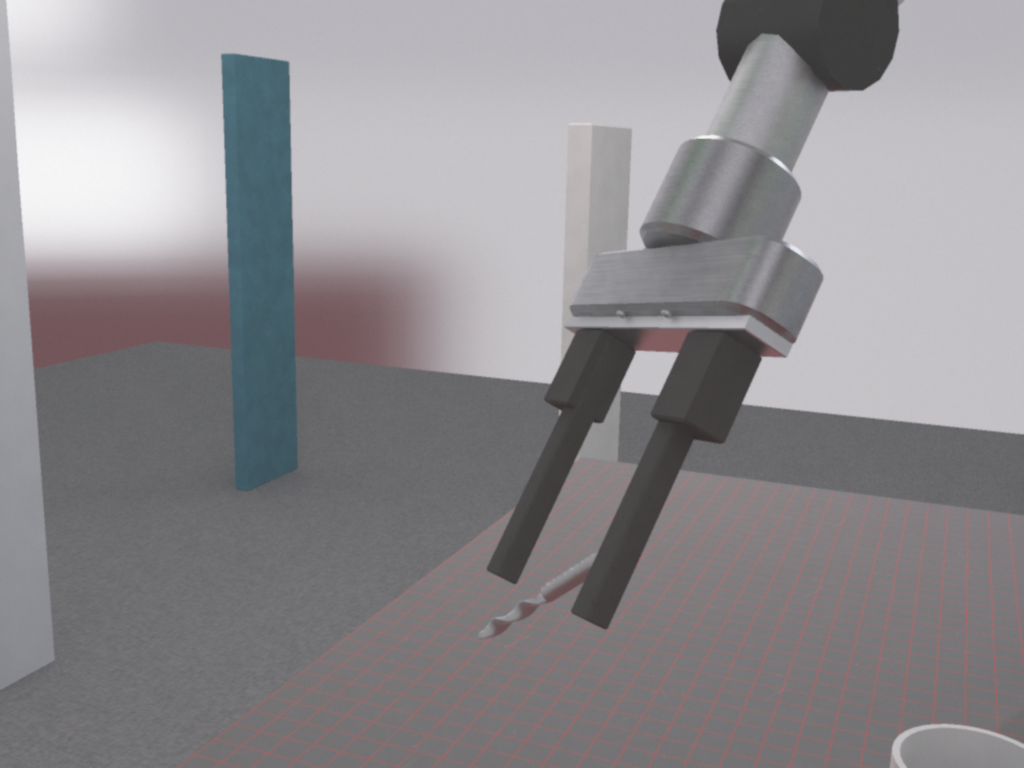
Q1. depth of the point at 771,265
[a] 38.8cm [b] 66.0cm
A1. [a]

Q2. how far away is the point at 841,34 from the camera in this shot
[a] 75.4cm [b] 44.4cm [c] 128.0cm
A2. [b]

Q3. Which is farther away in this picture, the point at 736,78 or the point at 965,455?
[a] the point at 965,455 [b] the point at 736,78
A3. [a]

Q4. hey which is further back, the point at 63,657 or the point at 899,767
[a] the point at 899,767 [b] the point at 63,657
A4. [b]

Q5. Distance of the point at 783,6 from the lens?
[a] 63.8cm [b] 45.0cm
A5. [b]

